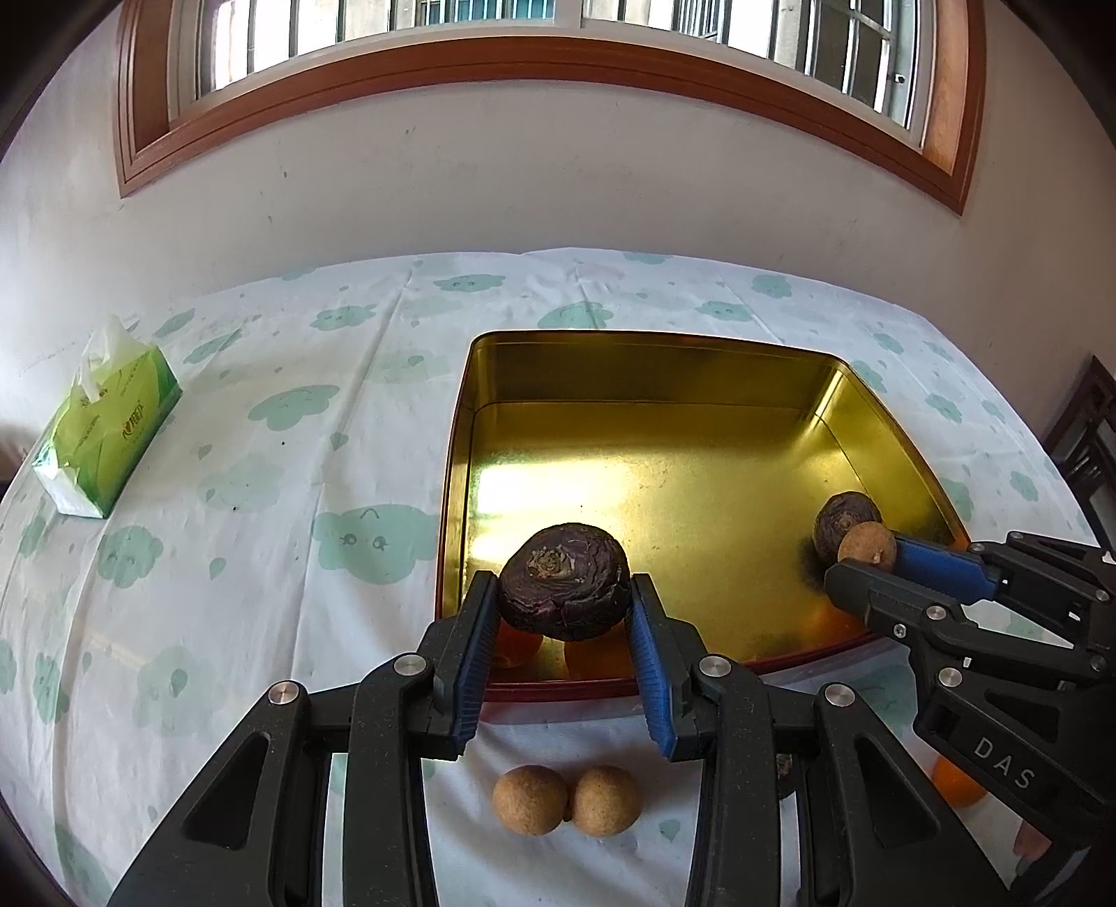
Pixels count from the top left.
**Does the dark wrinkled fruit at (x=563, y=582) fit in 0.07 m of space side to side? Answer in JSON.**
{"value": true}

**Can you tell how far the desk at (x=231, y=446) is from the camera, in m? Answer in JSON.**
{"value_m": 0.217}

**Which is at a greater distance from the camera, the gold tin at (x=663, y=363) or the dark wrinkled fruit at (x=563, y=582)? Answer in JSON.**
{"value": "gold tin"}

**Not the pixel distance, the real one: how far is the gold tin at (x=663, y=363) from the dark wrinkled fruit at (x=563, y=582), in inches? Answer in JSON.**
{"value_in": 6.6}

